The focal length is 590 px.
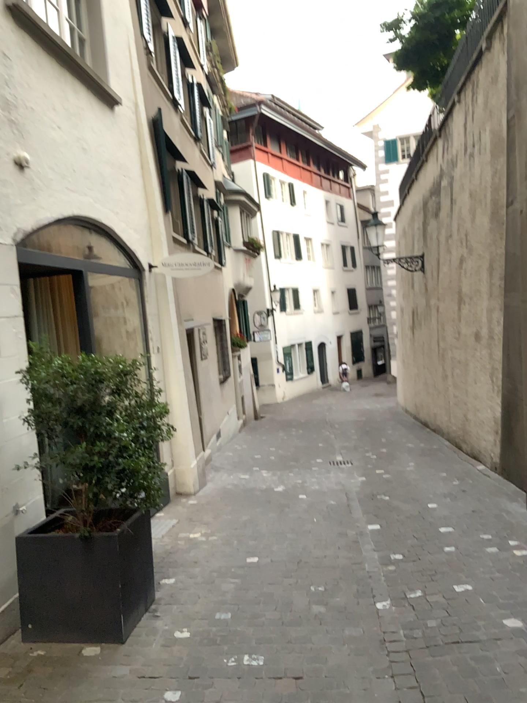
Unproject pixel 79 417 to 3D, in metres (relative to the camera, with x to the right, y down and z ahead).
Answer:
(-1.05, 0.39, 3.36)

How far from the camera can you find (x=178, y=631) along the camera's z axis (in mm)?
3320

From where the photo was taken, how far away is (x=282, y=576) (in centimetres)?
406

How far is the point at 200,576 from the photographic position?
4.11 m

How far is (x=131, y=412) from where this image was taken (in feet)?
11.6

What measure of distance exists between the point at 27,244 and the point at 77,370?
4.16 ft

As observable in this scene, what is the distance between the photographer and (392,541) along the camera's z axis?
4645 millimetres

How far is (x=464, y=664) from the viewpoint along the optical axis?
279 cm

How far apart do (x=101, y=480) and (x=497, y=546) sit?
9.47 feet

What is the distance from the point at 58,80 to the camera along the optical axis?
472 centimetres

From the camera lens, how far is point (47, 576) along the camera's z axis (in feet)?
10.9

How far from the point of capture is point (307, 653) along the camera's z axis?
3021mm

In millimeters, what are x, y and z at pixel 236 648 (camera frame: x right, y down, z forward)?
(-151, 1577, 3113)

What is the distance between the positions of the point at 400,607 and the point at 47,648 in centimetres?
202

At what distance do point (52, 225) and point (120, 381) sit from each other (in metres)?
1.53

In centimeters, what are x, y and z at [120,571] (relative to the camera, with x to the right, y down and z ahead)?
(-83, 128, 340)
